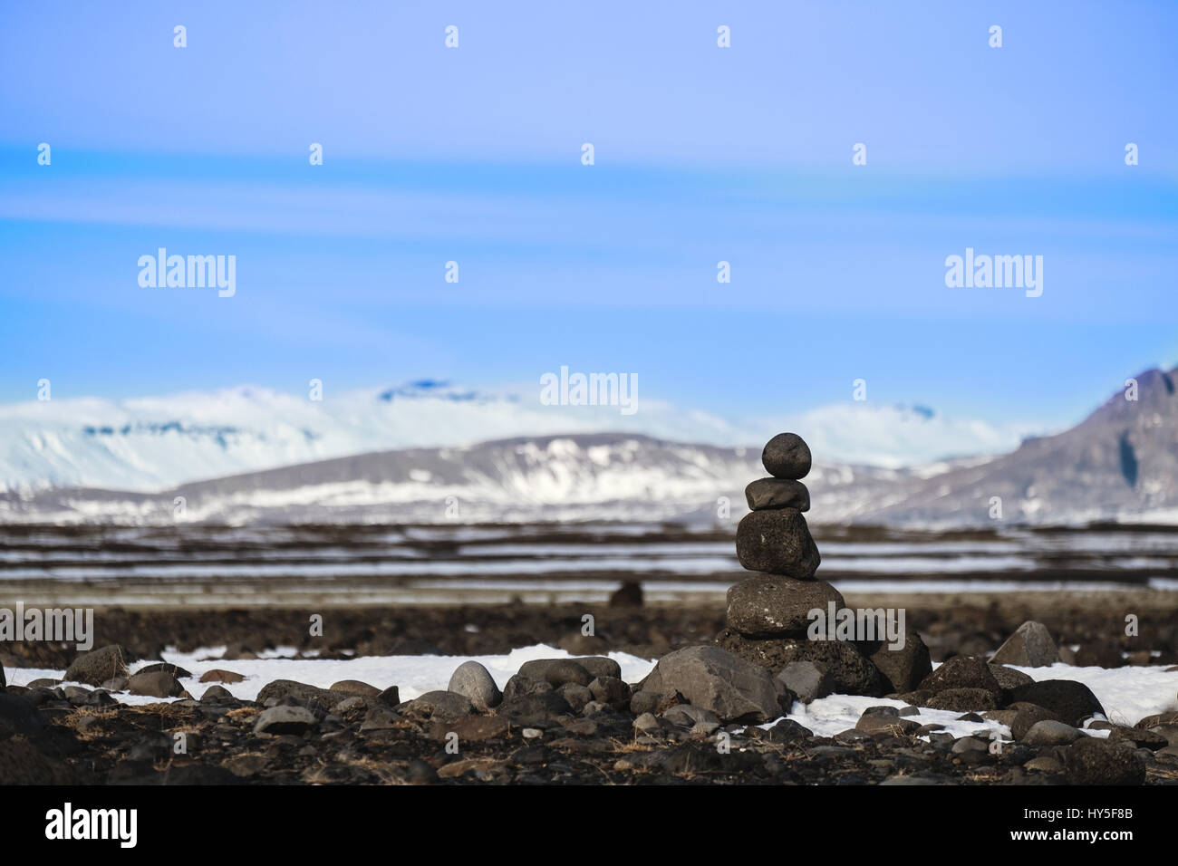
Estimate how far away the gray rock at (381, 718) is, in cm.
1441.0
